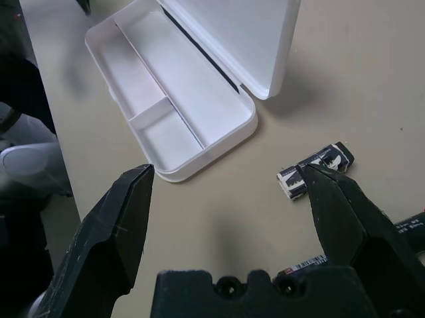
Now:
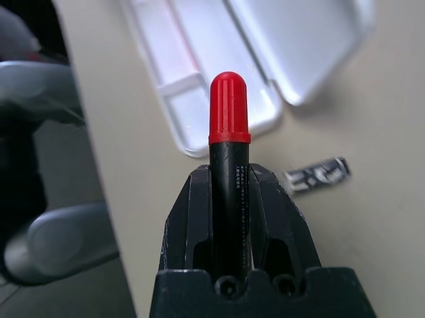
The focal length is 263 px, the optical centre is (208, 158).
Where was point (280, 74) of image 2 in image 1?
[246, 76]
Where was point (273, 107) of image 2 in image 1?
[249, 110]
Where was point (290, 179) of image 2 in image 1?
[284, 179]
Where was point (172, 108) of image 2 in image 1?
[148, 139]
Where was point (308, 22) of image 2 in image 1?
[251, 11]
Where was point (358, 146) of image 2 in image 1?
[355, 128]
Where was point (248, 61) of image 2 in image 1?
[215, 77]
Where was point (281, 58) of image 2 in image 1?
[242, 60]
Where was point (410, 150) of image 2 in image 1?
[416, 116]
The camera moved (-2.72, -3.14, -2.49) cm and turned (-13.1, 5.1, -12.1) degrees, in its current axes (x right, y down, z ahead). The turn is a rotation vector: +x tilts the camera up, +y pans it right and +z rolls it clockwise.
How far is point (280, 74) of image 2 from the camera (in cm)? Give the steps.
Match in image 1: (246, 76)
Lens distortion: small
With the camera's turn undone = (246, 76) rotated by (13.1, -5.1, 12.1) degrees = (250, 14)
Disparity in y = 14 - 74 = -60 px
Pixels from centre = 14 - 158 = -144 px
Depth = (focal length × move down - pixels from centre × move ahead) / disparity = (263 × (-3.14) - (-144) × (-2.49)) / (-60) = (-825.82 - 358.56) / (-60) = -1184.38 / (-60) = 19.7 cm
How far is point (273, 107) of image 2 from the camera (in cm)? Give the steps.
Match in image 1: (249, 110)
Lens distortion: small
With the camera's turn undone = (249, 110) rotated by (13.1, -5.1, 12.1) degrees = (244, 53)
Disparity in y = 53 - 107 = -54 px
Pixels from centre = 53 - 158 = -105 px
Depth = (focal length × move down - pixels from centre × move ahead) / disparity = (263 × (-3.14) - (-105) × (-2.49)) / (-54) = (-825.82 - 261.45) / (-54) = -1087.27 / (-54) = 20.1 cm
